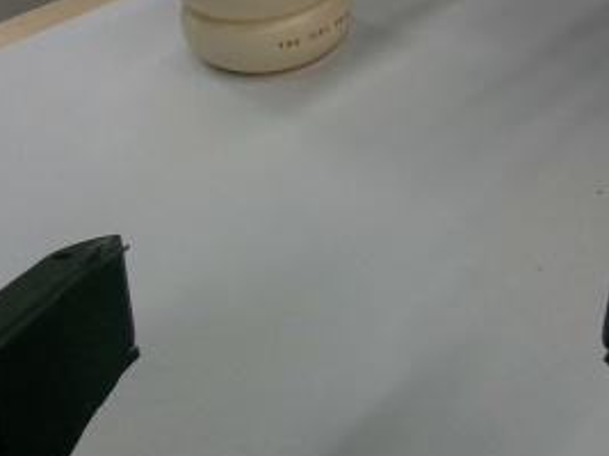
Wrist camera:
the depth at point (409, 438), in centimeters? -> ~15.5 cm
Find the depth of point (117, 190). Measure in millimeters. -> ~242 mm
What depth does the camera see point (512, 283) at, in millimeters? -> ~186 mm
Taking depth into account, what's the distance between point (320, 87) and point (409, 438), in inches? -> ~7.6 in
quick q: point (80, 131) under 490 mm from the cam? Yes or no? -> Yes
